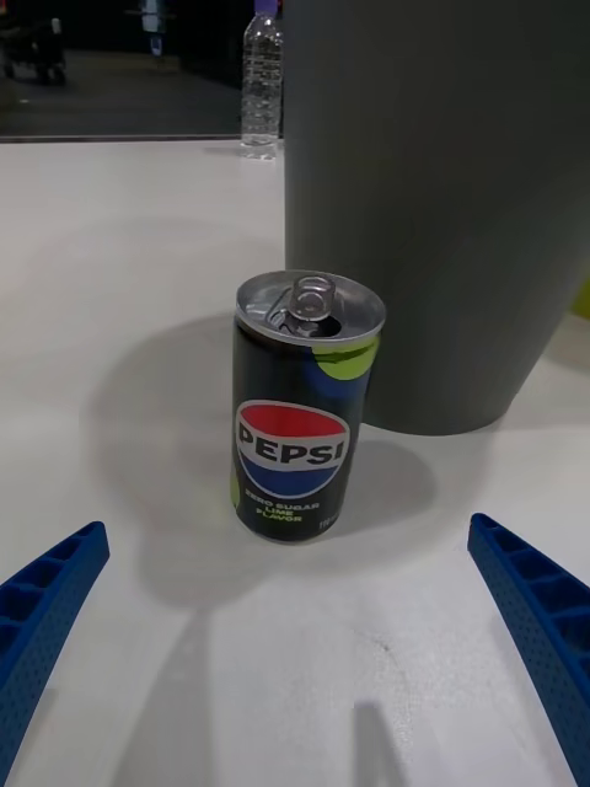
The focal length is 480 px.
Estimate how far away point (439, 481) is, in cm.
24.6
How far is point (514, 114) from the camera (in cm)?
16.7
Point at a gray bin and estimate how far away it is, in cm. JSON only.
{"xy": [461, 170], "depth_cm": 18.2}
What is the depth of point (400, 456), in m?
0.258
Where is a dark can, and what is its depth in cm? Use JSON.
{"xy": [301, 362], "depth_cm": 15.1}
